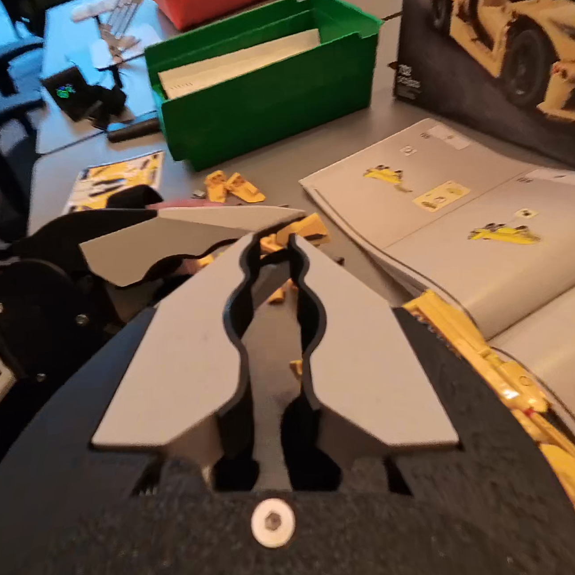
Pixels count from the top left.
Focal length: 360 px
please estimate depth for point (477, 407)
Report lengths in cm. 7.1
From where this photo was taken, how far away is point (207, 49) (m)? 0.540
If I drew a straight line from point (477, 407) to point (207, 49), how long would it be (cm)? 63.3
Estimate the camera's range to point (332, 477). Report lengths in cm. 23.8
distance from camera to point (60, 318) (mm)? 167
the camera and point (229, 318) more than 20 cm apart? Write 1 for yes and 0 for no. 0
